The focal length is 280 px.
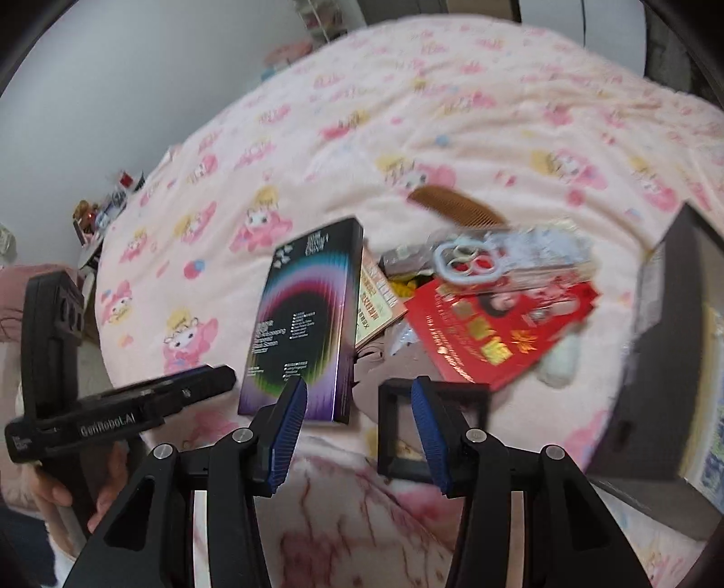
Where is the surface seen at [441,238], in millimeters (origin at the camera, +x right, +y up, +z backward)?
(69, 60, -222)

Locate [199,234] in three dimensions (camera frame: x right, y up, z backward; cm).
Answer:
(-23.2, 11.0, -34.8)

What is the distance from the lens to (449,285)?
0.635ft

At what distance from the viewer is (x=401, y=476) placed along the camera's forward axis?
0.163 m

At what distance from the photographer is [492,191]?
25.8 centimetres

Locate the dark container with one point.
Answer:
(665, 362)

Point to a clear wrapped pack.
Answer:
(512,253)

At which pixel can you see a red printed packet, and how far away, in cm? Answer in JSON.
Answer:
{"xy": [498, 326], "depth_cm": 16.9}

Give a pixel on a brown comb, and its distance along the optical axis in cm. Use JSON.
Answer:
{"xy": [457, 211], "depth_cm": 25.7}

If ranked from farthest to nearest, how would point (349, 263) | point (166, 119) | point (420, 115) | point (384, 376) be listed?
point (166, 119)
point (420, 115)
point (349, 263)
point (384, 376)

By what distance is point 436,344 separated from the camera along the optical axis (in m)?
0.176

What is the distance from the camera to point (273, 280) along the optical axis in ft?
0.855

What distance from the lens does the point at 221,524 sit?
0.139 feet

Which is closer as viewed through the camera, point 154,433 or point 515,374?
point 515,374

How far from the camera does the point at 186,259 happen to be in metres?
0.334

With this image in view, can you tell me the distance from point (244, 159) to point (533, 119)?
1.546 feet

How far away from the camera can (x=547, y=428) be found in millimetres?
149

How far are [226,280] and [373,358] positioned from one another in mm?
206

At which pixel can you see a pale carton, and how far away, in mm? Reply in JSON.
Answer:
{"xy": [376, 303], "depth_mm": 205}

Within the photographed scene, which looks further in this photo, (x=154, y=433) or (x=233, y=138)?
(x=233, y=138)

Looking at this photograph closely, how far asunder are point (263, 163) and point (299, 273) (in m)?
0.250

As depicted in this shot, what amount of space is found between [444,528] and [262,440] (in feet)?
0.508
